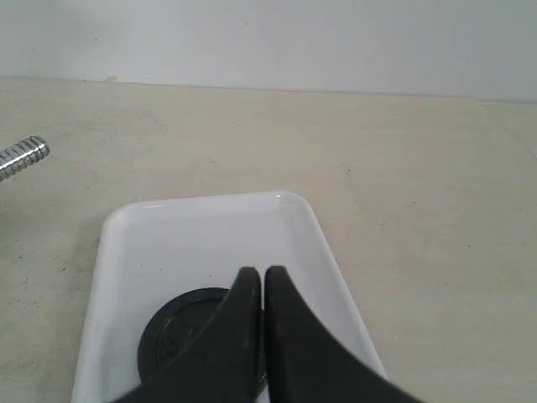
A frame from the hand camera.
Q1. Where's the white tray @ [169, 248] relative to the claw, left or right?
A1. Left, no doubt.

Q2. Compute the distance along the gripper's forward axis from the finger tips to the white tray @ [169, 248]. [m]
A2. Close to 0.222 m.

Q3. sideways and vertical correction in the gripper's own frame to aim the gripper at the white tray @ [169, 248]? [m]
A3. Move 0.083 m left and 0.110 m down.

